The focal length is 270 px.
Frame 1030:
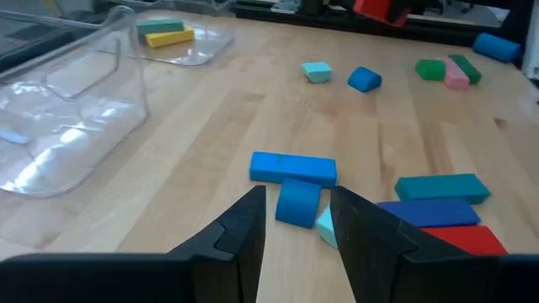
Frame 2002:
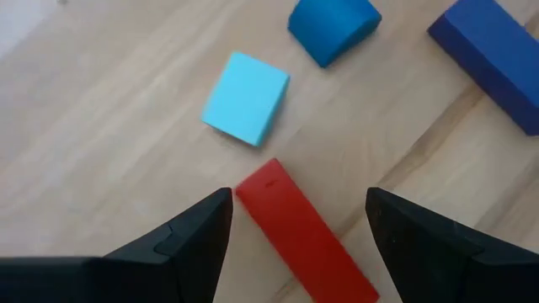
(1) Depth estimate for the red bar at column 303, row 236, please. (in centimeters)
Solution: 11.6 centimeters
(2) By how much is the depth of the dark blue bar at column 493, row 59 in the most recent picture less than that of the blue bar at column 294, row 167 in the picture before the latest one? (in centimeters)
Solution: 11.5 centimeters
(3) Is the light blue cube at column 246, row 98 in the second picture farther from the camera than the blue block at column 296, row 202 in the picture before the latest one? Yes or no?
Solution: no
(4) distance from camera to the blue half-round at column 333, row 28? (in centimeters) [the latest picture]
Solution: 12.4 centimeters
